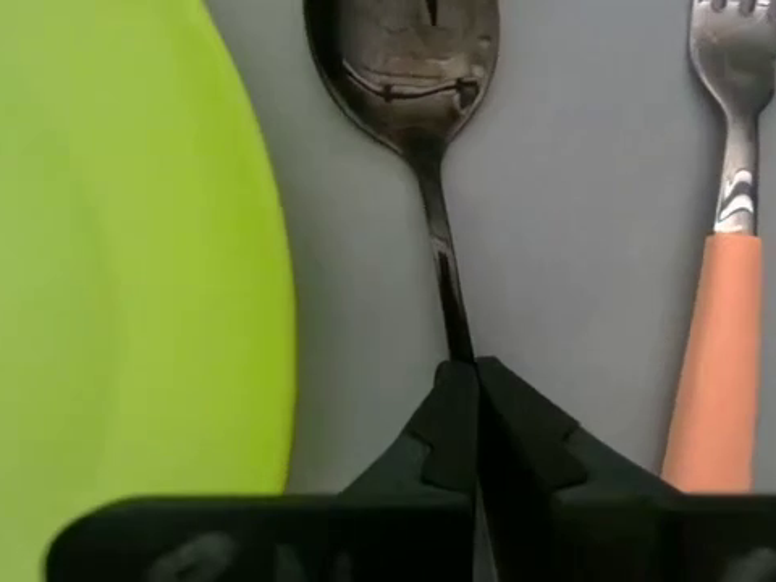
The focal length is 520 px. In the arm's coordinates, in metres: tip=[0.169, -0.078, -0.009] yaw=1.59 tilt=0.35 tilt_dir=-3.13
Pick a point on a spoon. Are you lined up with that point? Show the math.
Spoon: at (404, 50)
Going straight down, the gripper lands at: (478, 373)
Error right in the picture ≈ -0.017 m
Error up in the picture ≈ 0.070 m
Picture right, in the arm's axes = (cos(yaw), sin(yaw)) = (cos(1.59), sin(1.59)) = (-0.019, 1.000)
Picture up, in the arm's axes = (-sin(yaw), cos(yaw)) = (-1.000, -0.019)
Move = error right · picture right + error up · picture up = -0.017 · (-0.019, 1.000) + 0.070 · (-1.000, -0.019) = (-0.070, -0.018) m
Goal = tip + move = (0.169, -0.078) + (-0.070, -0.018) = (0.099, -0.096) m
Length of the move = √((-0.070)² + (-0.018)²) = 0.072 m
Lined up (within 0.02 m)? 0.072 ≥ 0.02, so no
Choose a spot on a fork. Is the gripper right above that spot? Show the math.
Fork: at (742, 29)
Going straight down, the gripper lands at: (478, 373)
Error right in the picture ≈ 0.058 m
Error up in the picture ≈ 0.075 m
Picture right, in the arm's axes = (cos(yaw), sin(yaw)) = (cos(1.59), sin(1.59)) = (-0.019, 1.000)
Picture up, in the arm's axes = (-sin(yaw), cos(yaw)) = (-1.000, -0.019)
Move = error right · picture right + error up · picture up = 0.058 · (-0.019, 1.000) + 0.075 · (-1.000, -0.019) = (-0.076, 0.057) m
Goal = tip + move = (0.169, -0.078) + (-0.076, 0.057) = (0.093, -0.021) m
Length of the move = √((-0.076)² + 0.057²) = 0.095 m
Lined up (within 0.02 m)? 0.095 ≥ 0.02, so no
